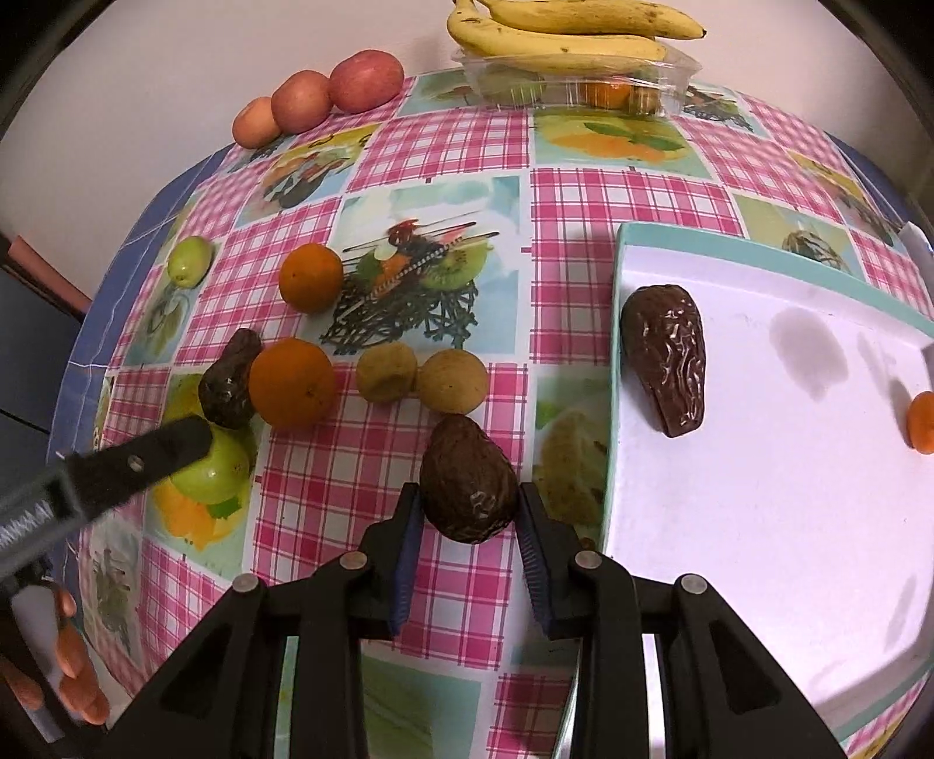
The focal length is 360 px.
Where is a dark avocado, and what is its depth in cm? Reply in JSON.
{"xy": [468, 480], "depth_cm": 10.6}
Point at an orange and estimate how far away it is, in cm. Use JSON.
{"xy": [313, 270], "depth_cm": 15.7}
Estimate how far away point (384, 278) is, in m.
0.179
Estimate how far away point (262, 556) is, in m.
0.142
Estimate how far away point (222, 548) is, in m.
0.147
